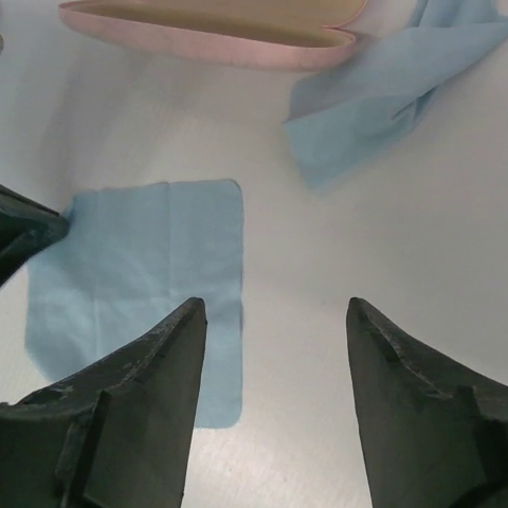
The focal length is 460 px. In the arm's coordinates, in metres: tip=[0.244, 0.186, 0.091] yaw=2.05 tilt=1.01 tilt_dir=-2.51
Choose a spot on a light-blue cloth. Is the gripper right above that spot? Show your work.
Light-blue cloth: pixel (147, 253)
Where the gripper would land: (318, 304)
Offset right in the picture ≈ -0.099 m
Offset up in the picture ≈ 0.029 m
Picture right, in the arm's axes = (cos(yaw), sin(yaw)) = (cos(2.05), sin(2.05)) = (-0.461, 0.887)
Picture up, in the arm's axes = (-sin(yaw), cos(yaw)) = (-0.887, -0.461)
Move = offset right * picture right + offset up * picture up = -0.099 * (-0.461, 0.887) + 0.029 * (-0.887, -0.461) = (0.020, -0.101) m
New position = tip + move = (0.244, 0.186) + (0.020, -0.101) = (0.264, 0.085) m
Length of the move = sqrt(0.020^2 + (-0.101)^2) = 0.103 m
Lined up (within 0.02 m)? 0.103 >= 0.02, so no
